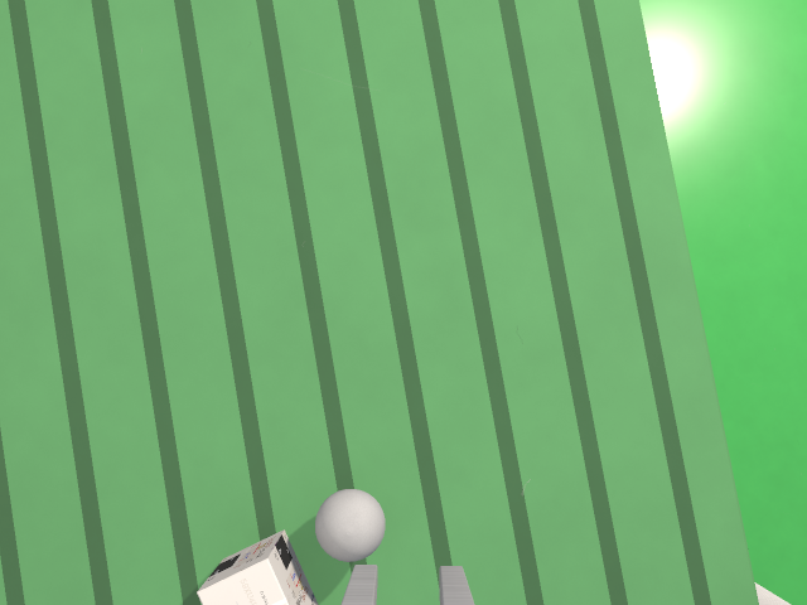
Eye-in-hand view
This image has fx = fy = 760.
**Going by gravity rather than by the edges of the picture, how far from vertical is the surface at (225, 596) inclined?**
Approximately 90°.

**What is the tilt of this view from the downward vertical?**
Approximately 4°.

